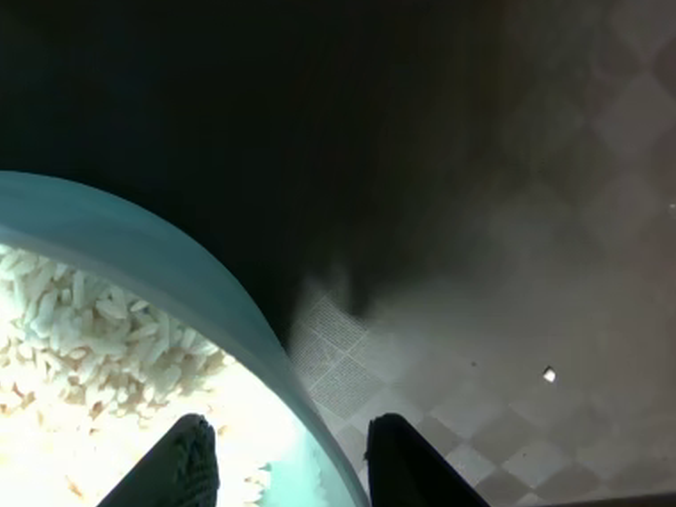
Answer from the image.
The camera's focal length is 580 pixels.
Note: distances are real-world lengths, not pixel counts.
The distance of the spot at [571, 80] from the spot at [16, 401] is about 4.5 inches.
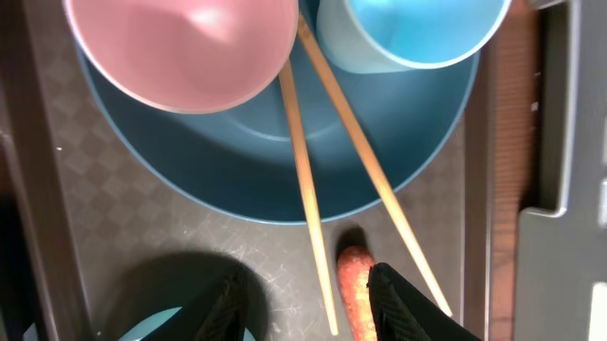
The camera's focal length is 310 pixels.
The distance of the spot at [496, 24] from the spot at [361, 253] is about 5.8 inches.
